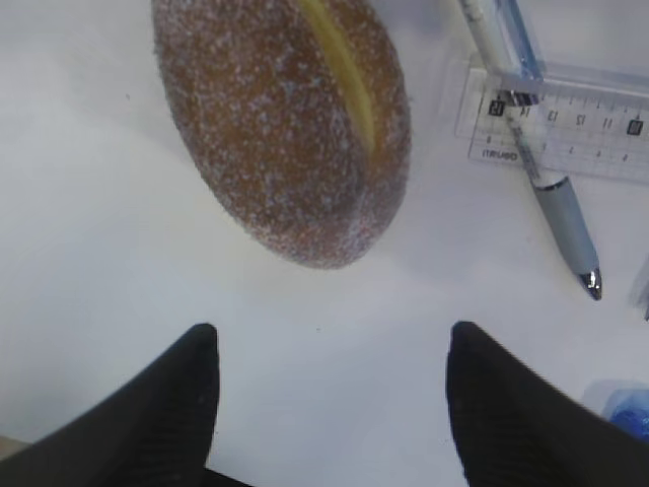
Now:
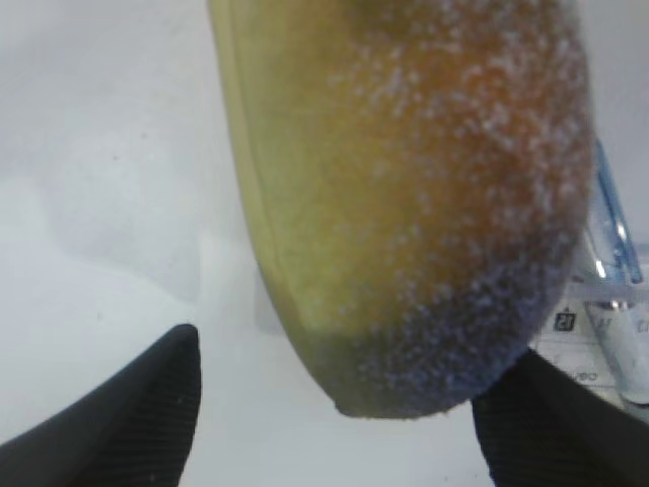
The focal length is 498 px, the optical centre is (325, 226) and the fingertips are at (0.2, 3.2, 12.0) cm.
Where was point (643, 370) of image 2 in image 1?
[549, 155]
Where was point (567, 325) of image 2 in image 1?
[498, 111]
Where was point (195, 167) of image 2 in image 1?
out of view
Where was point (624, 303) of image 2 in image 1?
[538, 97]
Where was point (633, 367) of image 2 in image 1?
[543, 150]
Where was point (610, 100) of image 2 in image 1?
out of view
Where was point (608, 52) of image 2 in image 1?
out of view
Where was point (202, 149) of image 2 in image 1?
out of view
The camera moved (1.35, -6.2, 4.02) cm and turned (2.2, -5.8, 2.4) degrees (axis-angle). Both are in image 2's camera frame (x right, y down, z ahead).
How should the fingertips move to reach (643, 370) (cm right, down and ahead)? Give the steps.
In image 1: (549, 155)
Lens distortion: small
Corrected for the turn = (549, 155) rotated by (-2.2, 5.8, -2.4) degrees = (608, 160)
Shift in y = 160 - 370 = -210 px
Pixels from centre = 160 - 226 = -66 px
Depth = (focal length · move down - pixels from centre · move ahead) / shift = (498 · (-6.2) - (-66) · 4.02) / (-210) = (-3087.6 - (-265.32)) / (-210) = -2822.28 / (-210) = 13.4 cm
Right of the camera = (x - centre x) · depth / focal length = (643 - 325) · 13.4 / 498 = 8.6 cm
Down from the camera = (y - centre y) · depth / focal length = (370 - 226) · 13.4 / 498 = 3.9 cm
Offset = (right, down, depth) - fingertips = (8.6, 3.9, 13.4) - (0.2, 3.2, 12.0) = (8.4, 0.7, 1.4) cm
Between the fingers? no
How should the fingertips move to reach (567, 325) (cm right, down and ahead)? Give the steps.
In image 1: (498, 111)
Lens distortion: small
Corrected for the turn = (498, 111) rotated by (-2.2, 5.8, -2.4) degrees = (550, 118)
Shift in y = 118 - 325 = -207 px
Pixels from centre = 118 - 226 = -108 px
Depth = (focal length · move down - pixels from centre · move ahead) / shift = (498 · (-6.2) - (-108) · 4.02) / (-207) = (-3087.6 - (-434.16)) / (-207) = -2653.44 / (-207) = 12.8 cm
Right of the camera = (x - centre x) · depth / focal length = (567 - 325) · 12.8 / 498 = 6.2 cm
Down from the camera = (y - centre y) · depth / focal length = (325 - 226) · 12.8 / 498 = 2.5 cm
Offset = (right, down, depth) - fingertips = (6.2, 2.5, 12.8) - (0.2, 3.2, 12.0) = (6.0, -0.7, 0.8) cm
Between the fingers? no
